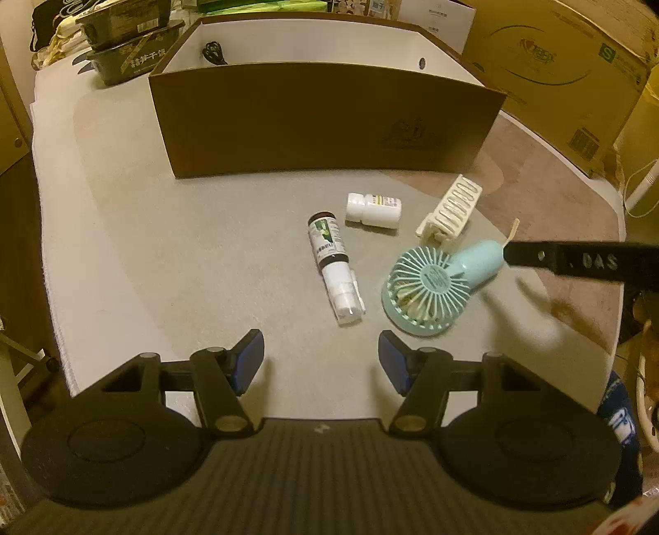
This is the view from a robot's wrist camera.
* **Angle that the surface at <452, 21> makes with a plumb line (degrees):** 1
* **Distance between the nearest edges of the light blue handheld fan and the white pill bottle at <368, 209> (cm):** 3.8
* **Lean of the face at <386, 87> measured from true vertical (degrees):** 1
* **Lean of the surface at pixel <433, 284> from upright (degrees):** 89
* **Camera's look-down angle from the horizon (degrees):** 58
